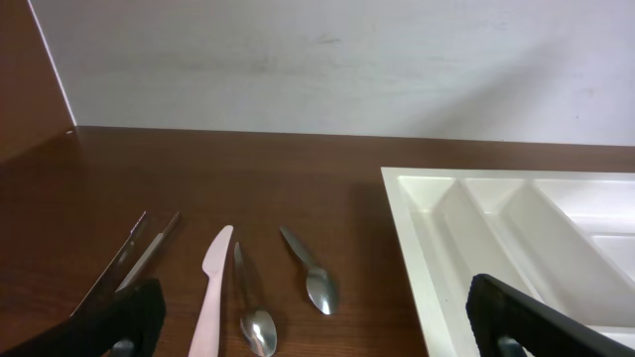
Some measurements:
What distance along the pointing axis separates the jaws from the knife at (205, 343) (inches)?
roughly 3.9 in
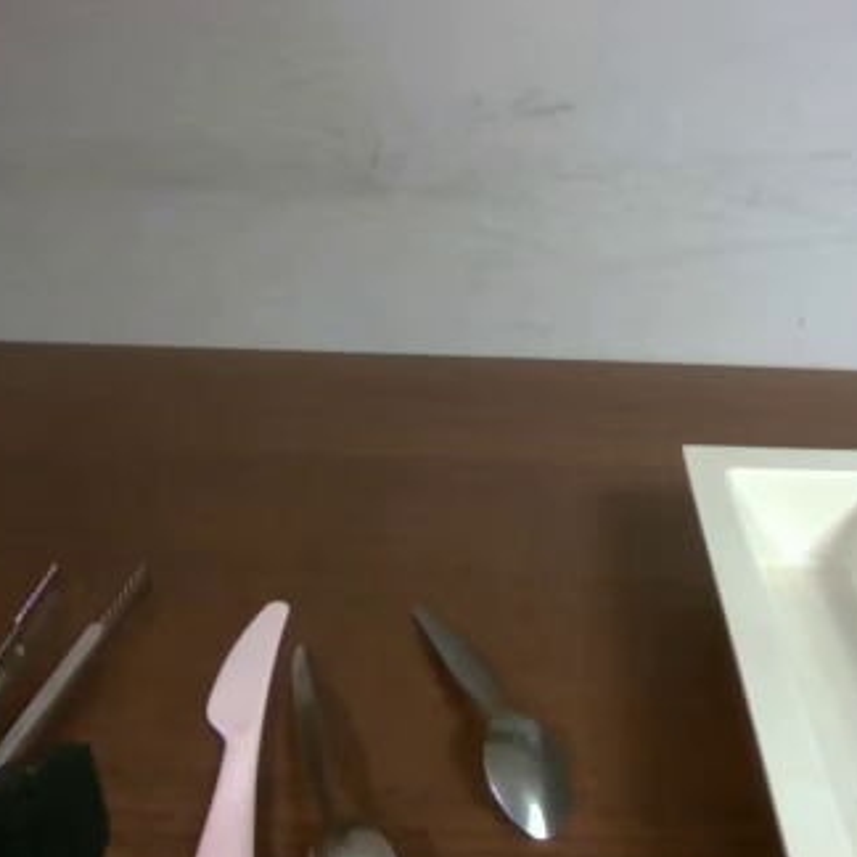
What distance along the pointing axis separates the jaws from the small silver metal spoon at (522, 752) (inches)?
roughly 5.8 in
